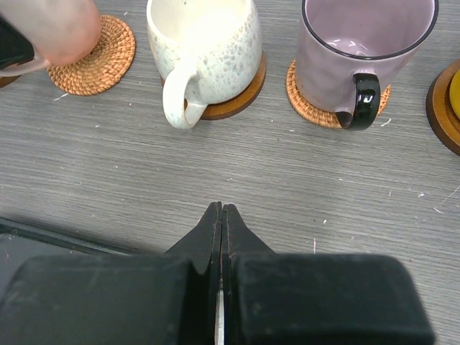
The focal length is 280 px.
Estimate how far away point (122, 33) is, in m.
0.322
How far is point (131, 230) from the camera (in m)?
0.268
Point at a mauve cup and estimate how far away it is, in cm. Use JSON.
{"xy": [356, 43], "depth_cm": 27.1}
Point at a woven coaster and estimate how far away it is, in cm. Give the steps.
Position in the image: (91, 75)
Edges: (66, 92), (130, 28)
Size in the image = sqrt((130 - 66)^2 + (92 - 28)^2) = 91 px
Actual size: about 10.2 cm
Distance = focal length * actual size / size in the image = 280 * 10.2 / 91 = 31.4 cm
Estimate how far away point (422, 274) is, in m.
0.228
